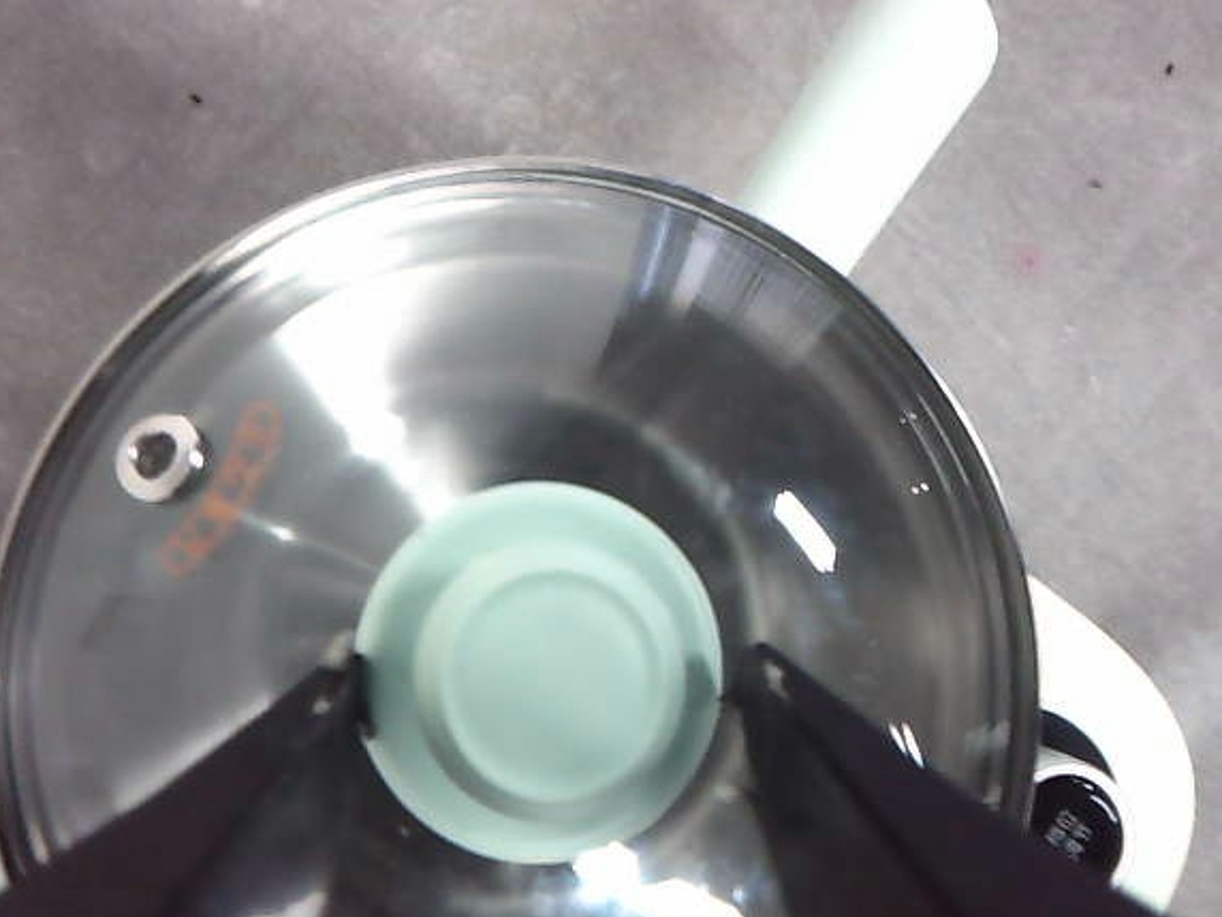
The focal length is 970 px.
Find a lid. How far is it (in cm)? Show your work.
Position in the image: (265, 488)
Edge pixels: (2, 549), (1016, 563)
Size in pixels = sqrt((1016 - 2)**2 + (563 - 549)**2) = 1014 px
True size ~ 15.7 cm
Distance = focal length * true size / size in pixels = 970 * 15.7 / 1014 = 15.0 cm
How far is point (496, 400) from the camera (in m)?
0.15
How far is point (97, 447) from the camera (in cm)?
14.9
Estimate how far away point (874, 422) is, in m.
0.16
